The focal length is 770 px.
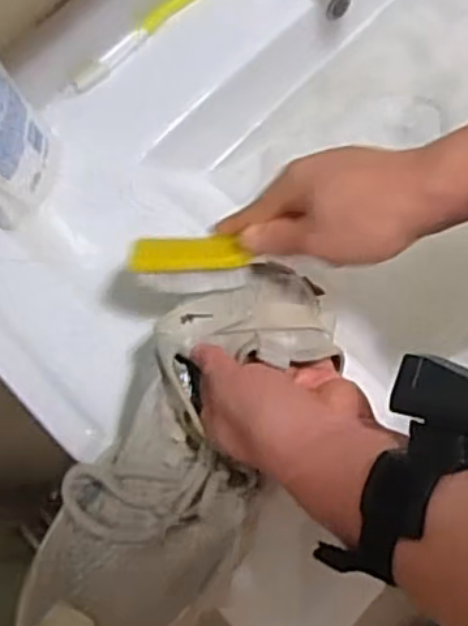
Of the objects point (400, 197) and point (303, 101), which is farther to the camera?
point (303, 101)

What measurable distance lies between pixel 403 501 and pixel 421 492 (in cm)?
1.1

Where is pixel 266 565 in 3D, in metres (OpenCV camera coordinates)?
(0.023, 0.166, 0.537)

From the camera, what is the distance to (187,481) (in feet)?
1.600

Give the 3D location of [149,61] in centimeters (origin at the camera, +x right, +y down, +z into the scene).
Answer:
(-7.2, -21.3, 65.2)

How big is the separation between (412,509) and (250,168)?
0.413 m

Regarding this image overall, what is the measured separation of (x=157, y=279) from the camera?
514 mm

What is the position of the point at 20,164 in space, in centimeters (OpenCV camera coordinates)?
(-15.5, -10.9, 58.0)

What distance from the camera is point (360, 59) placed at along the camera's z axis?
71.2cm

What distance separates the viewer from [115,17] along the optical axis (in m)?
0.638

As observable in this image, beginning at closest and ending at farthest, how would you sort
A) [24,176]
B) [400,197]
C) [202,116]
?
[400,197]
[24,176]
[202,116]

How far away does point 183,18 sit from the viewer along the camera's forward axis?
25.66 inches

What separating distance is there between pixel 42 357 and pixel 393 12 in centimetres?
45.8

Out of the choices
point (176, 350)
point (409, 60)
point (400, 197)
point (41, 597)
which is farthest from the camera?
point (409, 60)

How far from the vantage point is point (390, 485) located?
37.2 centimetres

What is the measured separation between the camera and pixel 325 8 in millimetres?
658

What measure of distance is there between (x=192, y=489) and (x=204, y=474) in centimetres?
1.1

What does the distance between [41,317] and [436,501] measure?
0.338 metres

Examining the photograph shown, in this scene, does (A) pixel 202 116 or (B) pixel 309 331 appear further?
(A) pixel 202 116

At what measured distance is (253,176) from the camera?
2.277ft

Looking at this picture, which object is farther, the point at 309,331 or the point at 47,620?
the point at 309,331

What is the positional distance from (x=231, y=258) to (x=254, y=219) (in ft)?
0.097

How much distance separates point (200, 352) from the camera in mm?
498
